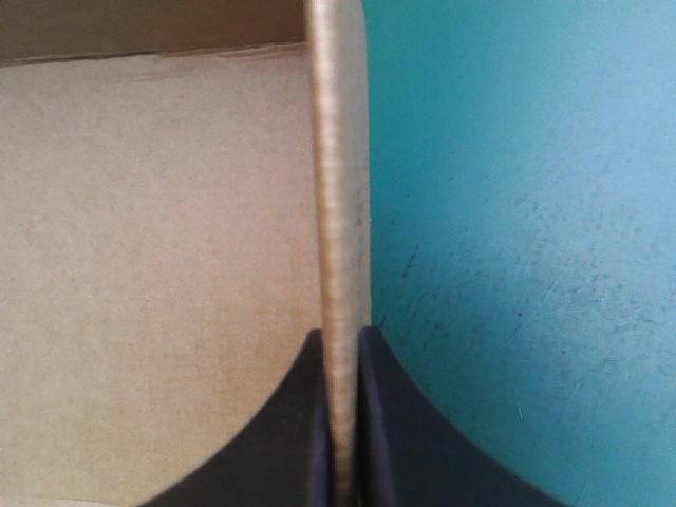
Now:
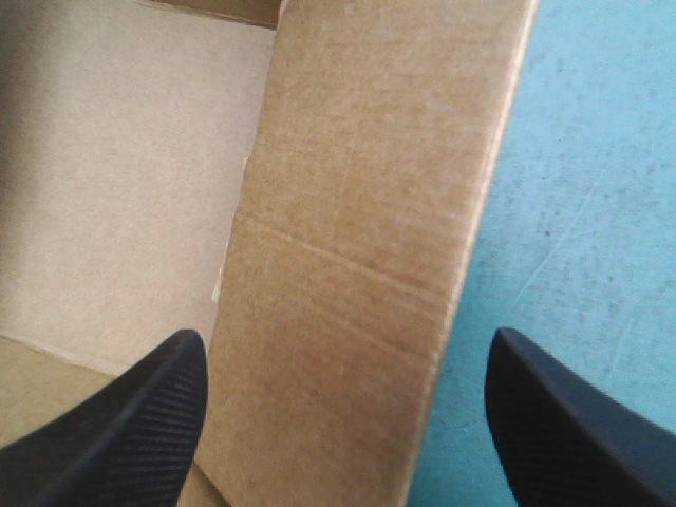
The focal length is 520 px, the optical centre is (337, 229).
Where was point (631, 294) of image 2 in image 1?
[576, 365]
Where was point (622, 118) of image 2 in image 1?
[576, 241]
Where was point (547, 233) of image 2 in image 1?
[519, 315]
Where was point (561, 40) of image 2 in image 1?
[537, 189]
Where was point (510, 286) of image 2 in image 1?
[490, 349]
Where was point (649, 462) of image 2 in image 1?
on the gripper
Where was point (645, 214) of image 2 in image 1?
[589, 309]
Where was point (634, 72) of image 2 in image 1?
[585, 211]
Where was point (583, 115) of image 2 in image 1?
[549, 237]
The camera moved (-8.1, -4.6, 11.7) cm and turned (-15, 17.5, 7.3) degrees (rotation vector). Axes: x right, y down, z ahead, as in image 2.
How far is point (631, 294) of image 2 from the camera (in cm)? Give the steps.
Same point in image 1: (576, 365)
Lens distortion: small
Corrected for the turn = (576, 365) rotated by (15, -17.5, -7.3) degrees = (404, 202)
Disparity in x = 404 - 631 = -227 px
Pixels from centre = 404 - 337 = 67 px
Depth = (focal length × move right - pixels from centre × move ahead) / disparity = (520 × (-8.1) - 67 × 11.7) / (-227) = (-4212 - 783.9) / (-227) = -4995.9 / (-227) = 22.0 cm
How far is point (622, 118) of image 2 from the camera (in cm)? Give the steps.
Same point in image 1: (576, 241)
Lens distortion: small
Corrected for the turn = (576, 241) rotated by (15, -17.5, -7.3) degrees = (398, 87)
Disparity in x = 398 - 622 = -224 px
Pixels from centre = 398 - 337 = 61 px
Depth = (focal length × move right - pixels from centre × move ahead) / disparity = (520 × (-8.1) - 61 × 11.7) / (-224) = (-4212 - 713.7) / (-224) = -4925.7 / (-224) = 22.0 cm
